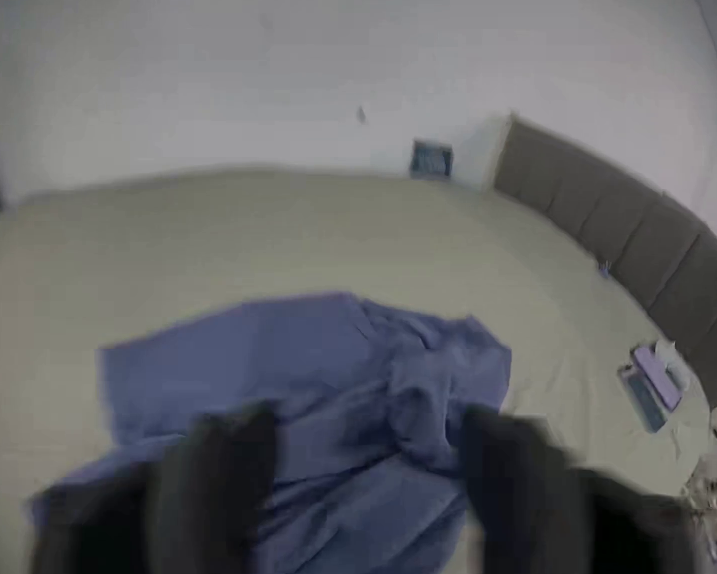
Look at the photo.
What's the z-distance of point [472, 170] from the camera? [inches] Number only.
42.8
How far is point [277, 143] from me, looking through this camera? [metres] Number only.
0.851
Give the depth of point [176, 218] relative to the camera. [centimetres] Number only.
55.7
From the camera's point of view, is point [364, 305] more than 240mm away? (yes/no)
Yes
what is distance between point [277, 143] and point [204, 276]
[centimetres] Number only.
63.2
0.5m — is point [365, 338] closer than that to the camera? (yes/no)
Yes
